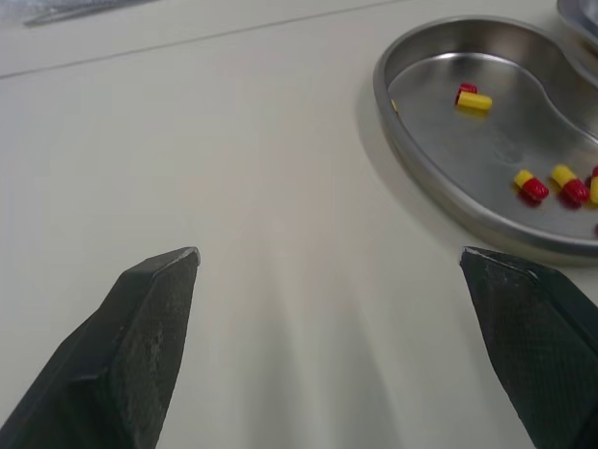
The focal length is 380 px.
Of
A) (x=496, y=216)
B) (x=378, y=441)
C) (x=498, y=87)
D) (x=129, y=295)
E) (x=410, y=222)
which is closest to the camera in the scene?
(x=129, y=295)

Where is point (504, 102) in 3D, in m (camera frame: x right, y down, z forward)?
(0.120, -0.071, 0.220)

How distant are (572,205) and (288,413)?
6.17 inches

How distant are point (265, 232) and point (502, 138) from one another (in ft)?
0.450

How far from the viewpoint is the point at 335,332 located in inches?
5.99

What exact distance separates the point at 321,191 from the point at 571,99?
14.8 cm

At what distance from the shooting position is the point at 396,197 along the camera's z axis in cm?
18.8

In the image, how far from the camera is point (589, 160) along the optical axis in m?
0.191

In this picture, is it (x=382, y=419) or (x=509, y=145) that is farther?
(x=509, y=145)

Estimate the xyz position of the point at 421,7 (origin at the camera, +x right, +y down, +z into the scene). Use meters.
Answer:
(0.097, -0.171, 0.297)

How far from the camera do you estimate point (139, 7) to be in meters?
0.357

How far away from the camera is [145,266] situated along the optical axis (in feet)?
0.265

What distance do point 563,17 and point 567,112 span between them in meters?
0.066

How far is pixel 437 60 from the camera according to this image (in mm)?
245

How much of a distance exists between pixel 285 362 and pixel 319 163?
0.105 metres

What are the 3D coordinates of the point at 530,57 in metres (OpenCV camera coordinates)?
(0.141, -0.102, 0.230)

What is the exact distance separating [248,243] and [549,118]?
0.178m

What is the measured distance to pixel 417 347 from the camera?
0.477 ft

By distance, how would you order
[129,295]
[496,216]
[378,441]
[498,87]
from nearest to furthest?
[129,295] → [378,441] → [496,216] → [498,87]

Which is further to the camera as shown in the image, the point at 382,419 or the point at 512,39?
the point at 512,39

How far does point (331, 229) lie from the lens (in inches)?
7.08

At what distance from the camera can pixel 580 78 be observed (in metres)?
0.205

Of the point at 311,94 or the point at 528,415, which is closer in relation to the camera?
the point at 528,415
